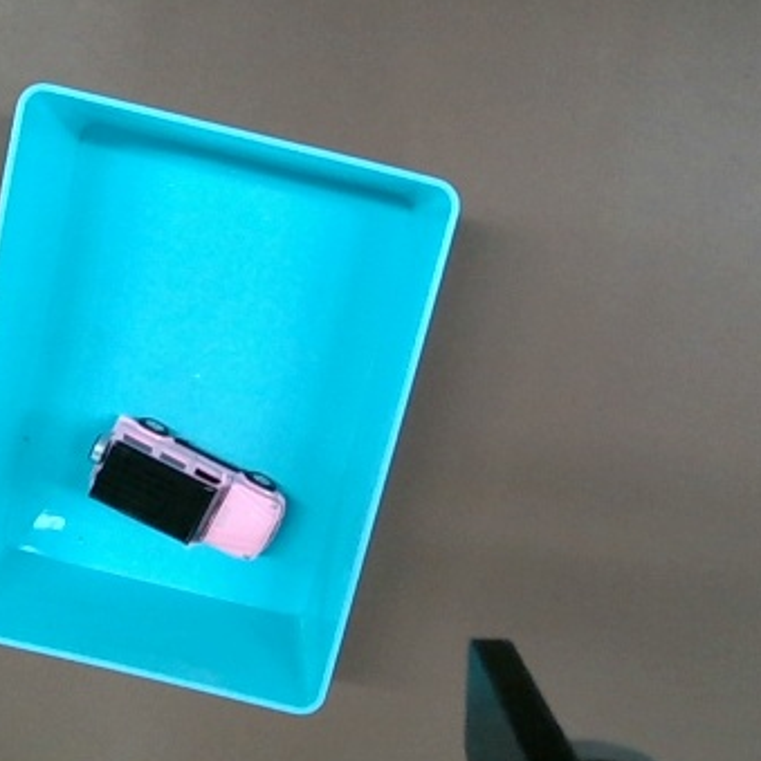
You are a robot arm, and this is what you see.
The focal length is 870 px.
- distance from fingertips to the pink jeep toy near (153, 477): 38cm
- distance from fingertips to the turquoise bin near (223, 281): 42cm
